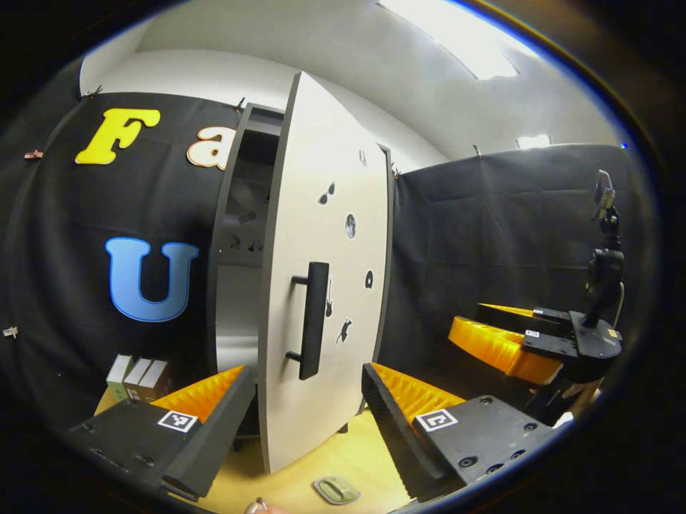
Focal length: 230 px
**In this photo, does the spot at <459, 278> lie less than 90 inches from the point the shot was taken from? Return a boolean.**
True

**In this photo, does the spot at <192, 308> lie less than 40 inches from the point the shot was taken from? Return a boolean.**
True

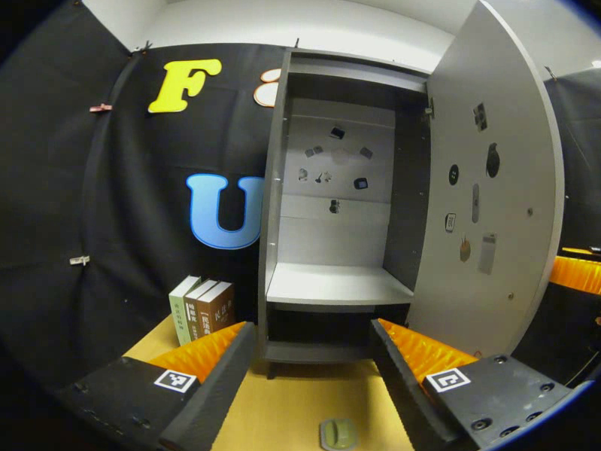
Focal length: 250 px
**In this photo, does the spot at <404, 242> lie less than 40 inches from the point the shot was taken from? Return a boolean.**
True

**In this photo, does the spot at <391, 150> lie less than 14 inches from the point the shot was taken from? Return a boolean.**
False

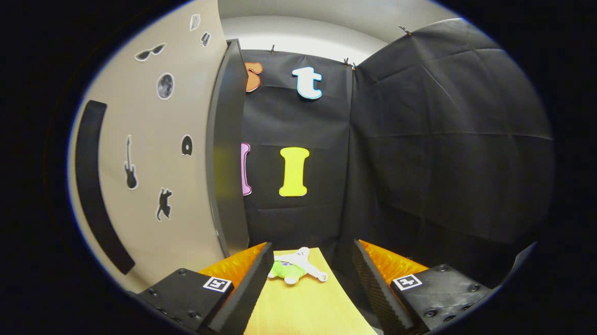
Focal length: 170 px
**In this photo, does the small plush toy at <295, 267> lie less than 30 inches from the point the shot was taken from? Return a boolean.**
True

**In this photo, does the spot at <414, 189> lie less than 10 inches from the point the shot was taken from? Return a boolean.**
False

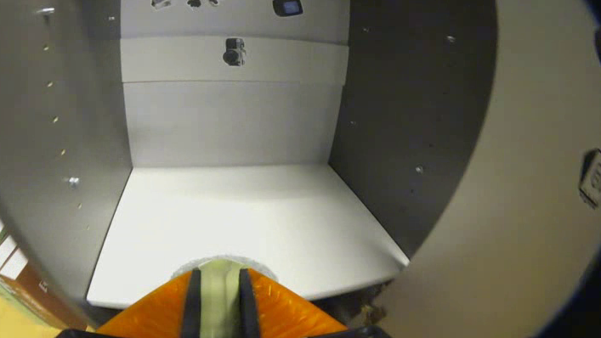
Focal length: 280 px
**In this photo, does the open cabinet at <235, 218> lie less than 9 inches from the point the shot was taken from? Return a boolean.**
False

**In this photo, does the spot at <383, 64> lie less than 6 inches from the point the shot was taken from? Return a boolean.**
False

